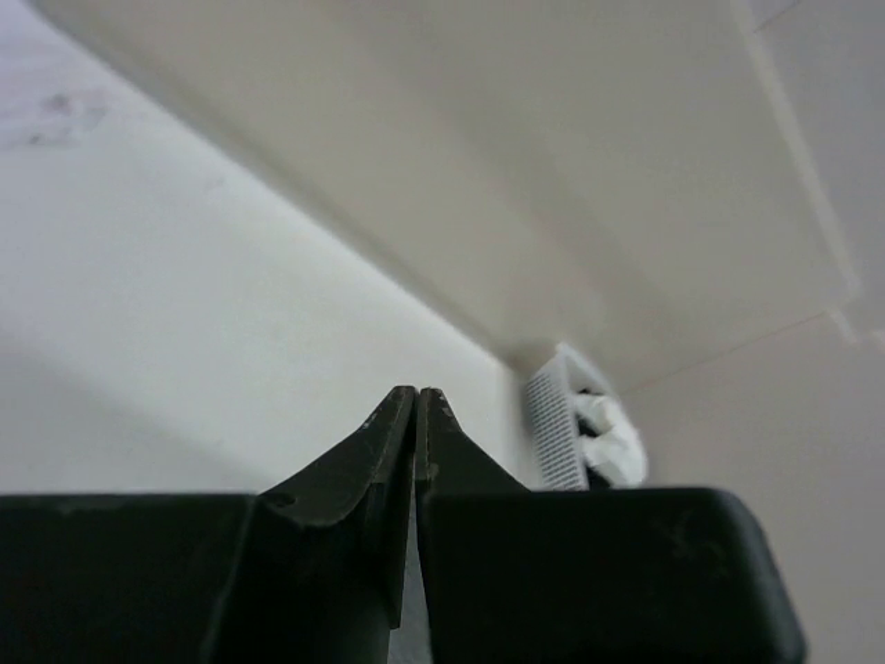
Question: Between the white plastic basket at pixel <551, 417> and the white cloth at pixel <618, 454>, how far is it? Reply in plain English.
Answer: Going straight from the white cloth at pixel <618, 454> to the white plastic basket at pixel <551, 417> covers 5.2 inches.

